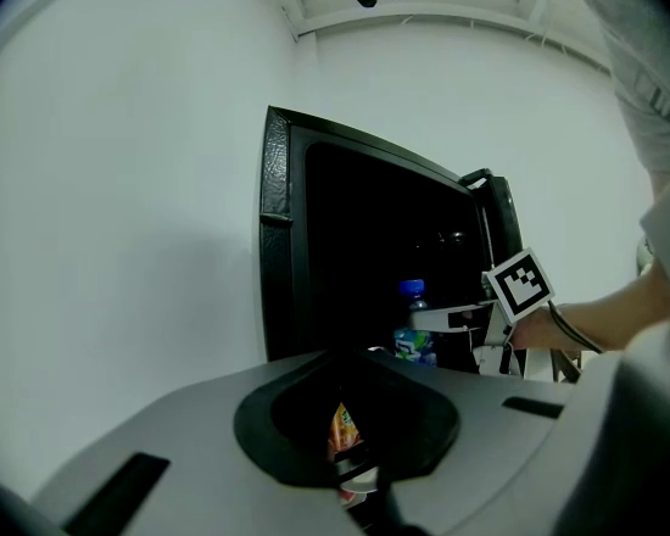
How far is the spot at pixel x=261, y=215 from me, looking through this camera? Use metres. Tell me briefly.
The spot at pixel x=261, y=215 sits 0.125 metres from the camera.
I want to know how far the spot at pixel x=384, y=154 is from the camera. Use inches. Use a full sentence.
The spot at pixel x=384, y=154 is at a depth of 6.9 inches.
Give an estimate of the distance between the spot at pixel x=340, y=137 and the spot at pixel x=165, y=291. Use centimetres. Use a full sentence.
The spot at pixel x=165, y=291 lies at a distance from the spot at pixel x=340, y=137 of about 39.1 centimetres.
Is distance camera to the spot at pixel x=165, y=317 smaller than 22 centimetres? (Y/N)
N.
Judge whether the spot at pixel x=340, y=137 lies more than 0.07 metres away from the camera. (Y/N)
Y.
